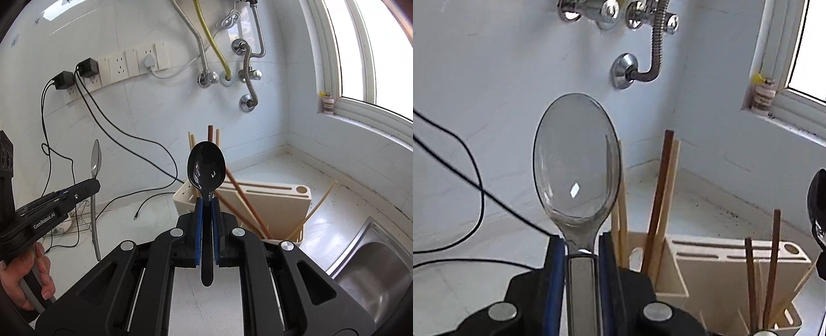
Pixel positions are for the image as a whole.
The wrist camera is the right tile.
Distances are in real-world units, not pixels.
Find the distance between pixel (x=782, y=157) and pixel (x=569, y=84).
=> 44.5 cm
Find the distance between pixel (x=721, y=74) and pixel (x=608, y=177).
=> 63.7 cm
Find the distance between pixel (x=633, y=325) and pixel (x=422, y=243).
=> 43.0 cm
